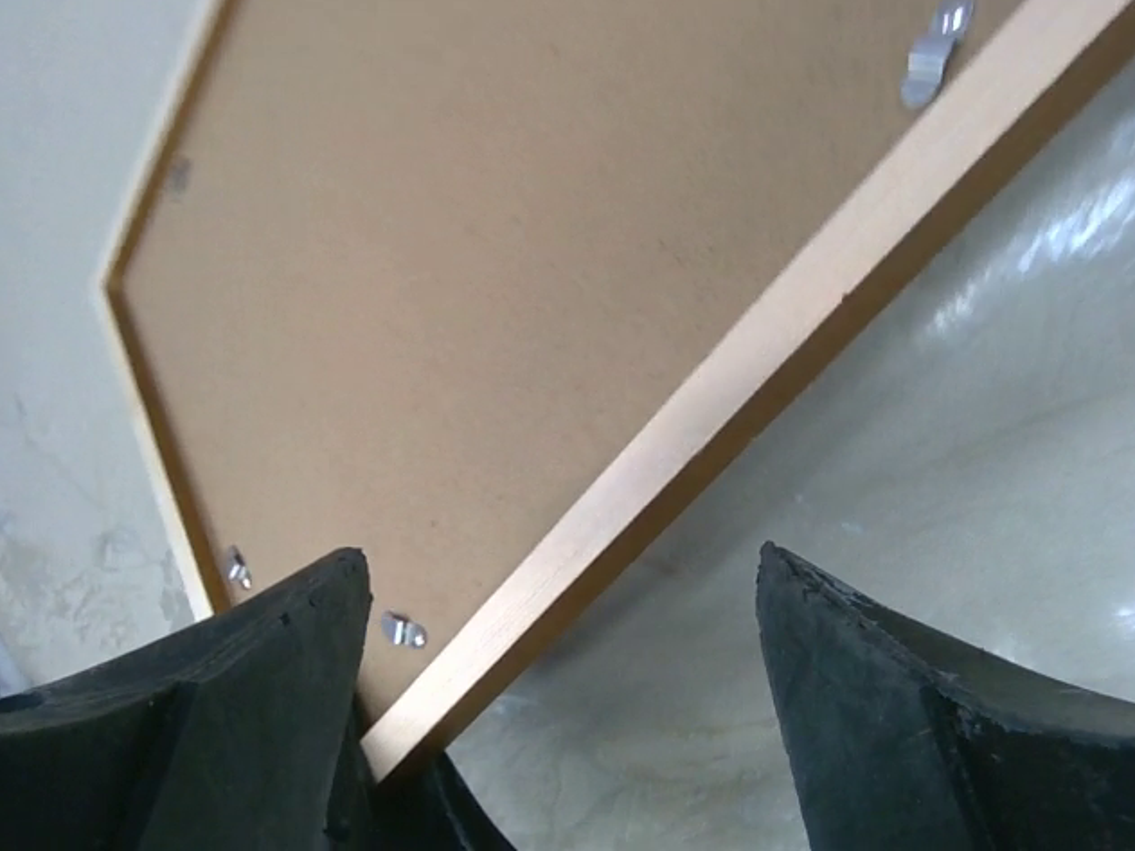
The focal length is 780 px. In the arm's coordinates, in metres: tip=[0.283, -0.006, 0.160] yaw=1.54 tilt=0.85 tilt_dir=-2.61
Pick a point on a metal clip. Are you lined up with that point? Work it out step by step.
Metal clip: at (932, 49)
Going straight down, the gripper lands at: (779, 462)
Error right in the picture: about 0.046 m
Error up in the picture: about 0.117 m
Picture right, in the arm's axes = (cos(yaw), sin(yaw)) = (cos(1.54), sin(1.54)) = (0.031, 1.000)
Picture up, in the arm's axes = (-sin(yaw), cos(yaw)) = (-1.000, 0.031)
Move = error right * picture right + error up * picture up = 0.046 * (0.031, 1.000) + 0.117 * (-1.000, 0.031) = (-0.116, 0.050) m
Goal = tip + move = (0.283, -0.006) + (-0.116, 0.050) = (0.167, 0.044) m
Length of the move = sqrt((-0.116)^2 + 0.050^2) = 0.126 m
Lined up (within 0.02 m)? 0.126 >= 0.02, so no
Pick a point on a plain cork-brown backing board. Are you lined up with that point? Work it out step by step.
Plain cork-brown backing board: at (504, 186)
Going straight down, the gripper lands at: (779, 462)
Error right in the picture: about -0.099 m
Error up in the picture: about 0.098 m
Picture right, in the arm's axes = (cos(yaw), sin(yaw)) = (cos(1.54), sin(1.54)) = (0.031, 1.000)
Picture up, in the arm's axes = (-sin(yaw), cos(yaw)) = (-1.000, 0.031)
Move = error right * picture right + error up * picture up = -0.099 * (0.031, 1.000) + 0.098 * (-1.000, 0.031) = (-0.101, -0.096) m
Goal = tip + move = (0.283, -0.006) + (-0.101, -0.096) = (0.182, -0.102) m
Length of the move = sqrt((-0.101)^2 + (-0.096)^2) = 0.139 m
Lined up (within 0.02 m)? 0.139 >= 0.02, so no
